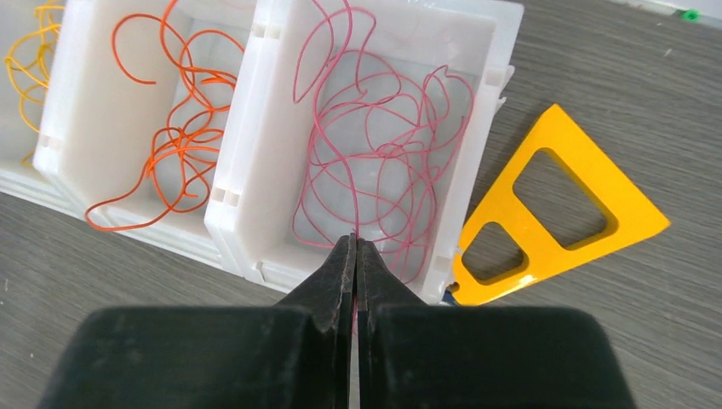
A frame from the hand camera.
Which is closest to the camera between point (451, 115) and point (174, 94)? Point (451, 115).
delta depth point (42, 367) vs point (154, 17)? 7.5 centimetres.
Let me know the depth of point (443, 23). 18.4 centimetres.
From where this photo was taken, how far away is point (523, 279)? 22.7 centimetres.
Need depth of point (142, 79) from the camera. 25.4 centimetres.
